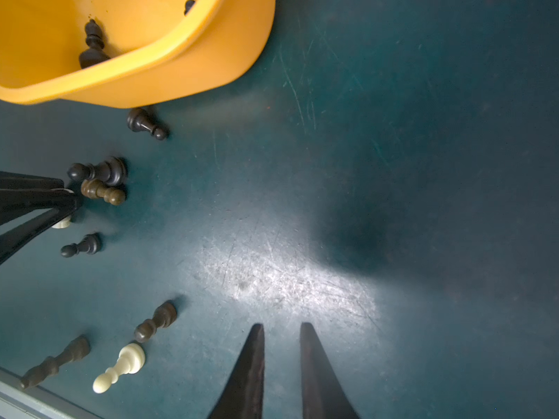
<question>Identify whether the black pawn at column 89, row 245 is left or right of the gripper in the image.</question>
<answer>Left, that's it.</answer>
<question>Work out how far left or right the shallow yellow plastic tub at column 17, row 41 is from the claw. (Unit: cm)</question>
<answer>Approximately 14.9 centimetres to the left.</answer>
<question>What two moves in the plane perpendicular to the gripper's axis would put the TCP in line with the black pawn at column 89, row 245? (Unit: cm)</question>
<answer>Move 15.1 centimetres to the left and 2.4 centimetres down.</answer>
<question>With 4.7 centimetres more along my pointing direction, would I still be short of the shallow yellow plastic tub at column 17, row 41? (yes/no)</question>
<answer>Yes</answer>
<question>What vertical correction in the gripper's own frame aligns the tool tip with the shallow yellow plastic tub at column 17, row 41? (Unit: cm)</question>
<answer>It's 10.7 centimetres up.</answer>
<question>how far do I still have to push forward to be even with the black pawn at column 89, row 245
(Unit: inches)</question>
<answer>3.7 inches ahead.</answer>
